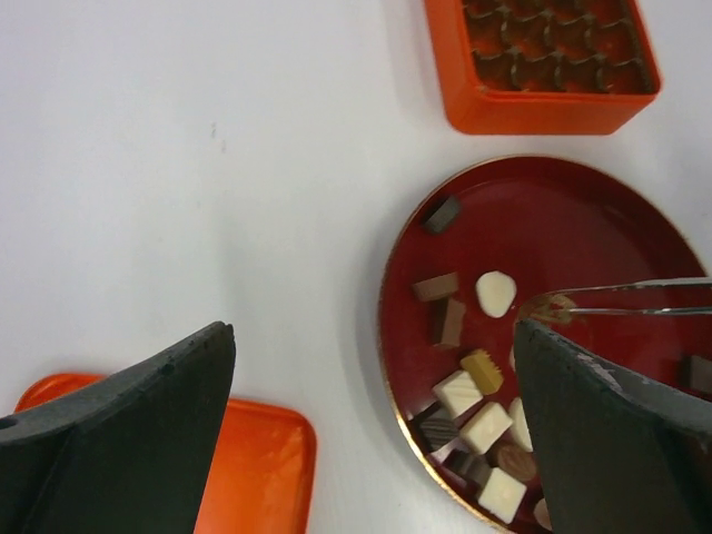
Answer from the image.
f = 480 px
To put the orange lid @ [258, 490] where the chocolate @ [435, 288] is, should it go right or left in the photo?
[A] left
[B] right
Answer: [B] right
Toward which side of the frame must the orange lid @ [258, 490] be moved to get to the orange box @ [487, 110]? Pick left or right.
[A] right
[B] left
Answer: [A] right
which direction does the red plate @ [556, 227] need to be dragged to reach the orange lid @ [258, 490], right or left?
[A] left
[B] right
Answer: [A] left
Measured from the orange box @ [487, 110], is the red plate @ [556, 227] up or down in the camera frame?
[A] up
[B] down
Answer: [B] down
